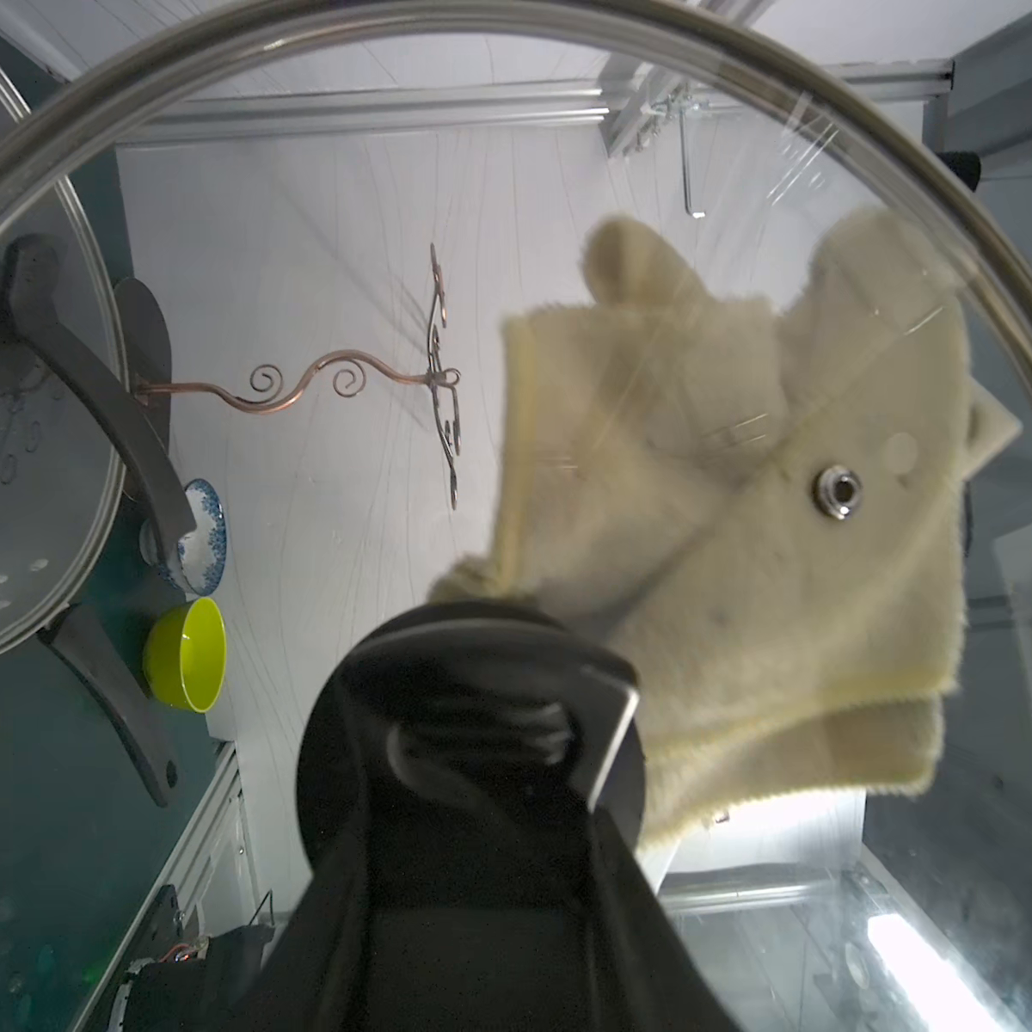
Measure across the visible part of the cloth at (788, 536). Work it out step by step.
Real size ≈ 10.3 cm
Edge pixels: (502, 467), (962, 579)
Apparent size = √((962 − 502)² + (579 − 467)²) = 473 px
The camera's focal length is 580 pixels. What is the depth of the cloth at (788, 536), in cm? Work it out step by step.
Depth = focal length × real size / apparent size = 580 × 10.3 / 473 = 12.6 cm
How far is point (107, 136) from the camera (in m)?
0.129
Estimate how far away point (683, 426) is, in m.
0.126
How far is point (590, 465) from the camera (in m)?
0.124
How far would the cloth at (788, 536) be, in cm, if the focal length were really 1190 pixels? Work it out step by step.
Depth = focal length × real size / apparent size = 1190 × 10.3 / 473 = 25.9 cm
